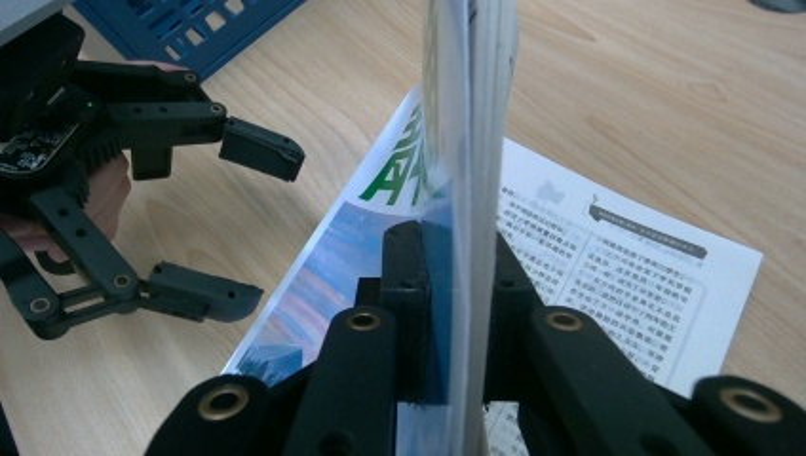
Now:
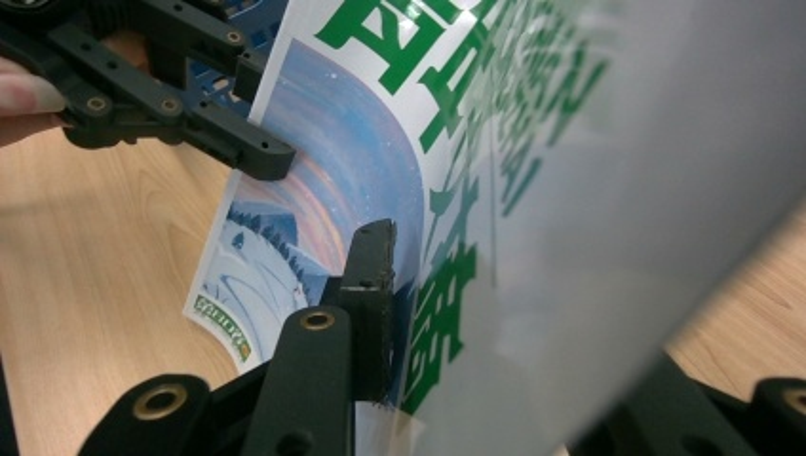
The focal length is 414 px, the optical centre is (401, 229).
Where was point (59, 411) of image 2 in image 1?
[61, 423]
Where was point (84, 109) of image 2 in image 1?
moved
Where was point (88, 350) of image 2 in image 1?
[81, 353]
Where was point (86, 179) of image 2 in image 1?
hidden
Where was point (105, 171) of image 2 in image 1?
hidden
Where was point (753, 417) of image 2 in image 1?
on the gripper
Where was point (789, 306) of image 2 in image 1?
out of view
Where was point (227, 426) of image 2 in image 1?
on the gripper
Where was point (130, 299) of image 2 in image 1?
hidden
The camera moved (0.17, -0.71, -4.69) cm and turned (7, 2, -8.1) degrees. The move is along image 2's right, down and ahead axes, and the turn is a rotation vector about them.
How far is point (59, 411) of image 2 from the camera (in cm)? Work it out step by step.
Match in image 1: (61, 423)
Lens distortion: small
Without the rotation = (61, 423) rotated by (-7, -2, 8.1) degrees = (-17, 439)
Parallax in x = -17 − 59 = -76 px
Pixels from centre = -17 − 401 = -418 px
Depth = (focal length × move right − pixels from centre × move ahead) ÷ parallax = (414 × 0.17 − (-418) × (-4.69)) ÷ (-76) = (70.38 − 1960.42) ÷ (-76) = -1890.04 ÷ (-76) = 24.9 cm
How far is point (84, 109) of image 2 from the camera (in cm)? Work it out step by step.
Match in image 1: it moved, so can't triangulate
Depth ≈ 14.5 cm
